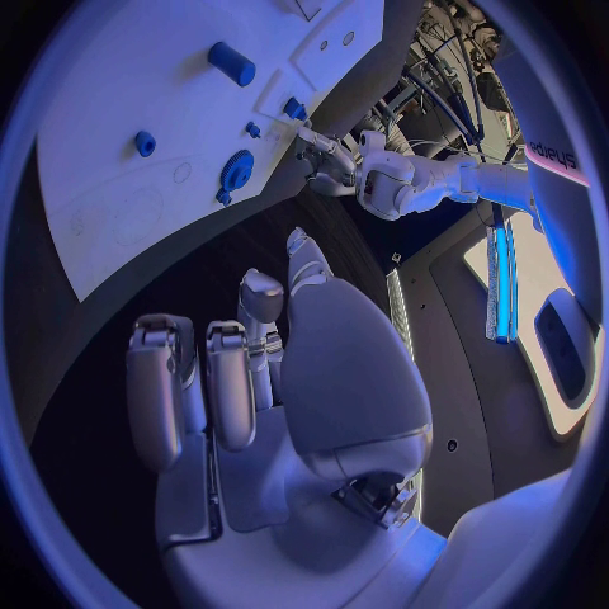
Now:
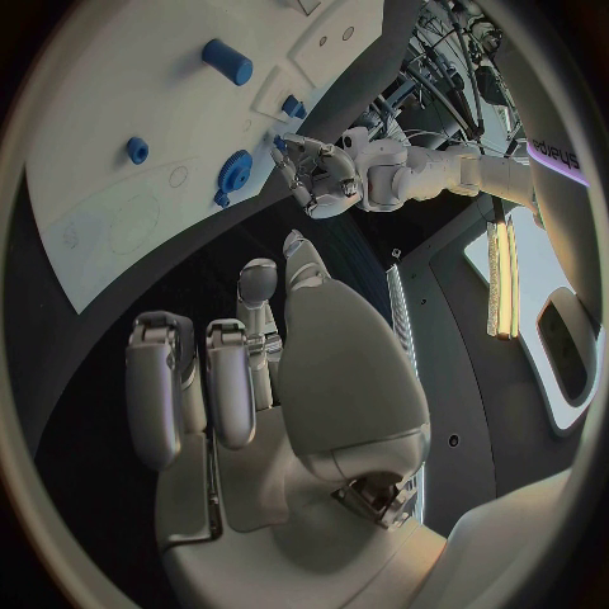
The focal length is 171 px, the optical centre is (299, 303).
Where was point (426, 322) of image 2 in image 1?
[426, 327]
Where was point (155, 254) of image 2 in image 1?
[157, 248]
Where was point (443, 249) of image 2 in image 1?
[443, 254]
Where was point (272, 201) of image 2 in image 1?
[273, 201]
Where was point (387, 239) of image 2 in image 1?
[387, 244]
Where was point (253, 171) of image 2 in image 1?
[254, 171]
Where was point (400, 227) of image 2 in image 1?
[400, 232]
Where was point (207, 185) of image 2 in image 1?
[210, 183]
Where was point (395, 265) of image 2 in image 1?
[395, 270]
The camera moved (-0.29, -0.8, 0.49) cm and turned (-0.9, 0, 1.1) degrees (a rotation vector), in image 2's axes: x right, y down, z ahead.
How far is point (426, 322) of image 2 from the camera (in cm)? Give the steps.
In image 1: (426, 327)
Lens distortion: too large to triangulate
Depth ≈ 181.1 cm
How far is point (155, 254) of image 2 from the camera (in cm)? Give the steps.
In image 1: (157, 248)
Lens distortion: too large to triangulate
Depth ≈ 20.1 cm
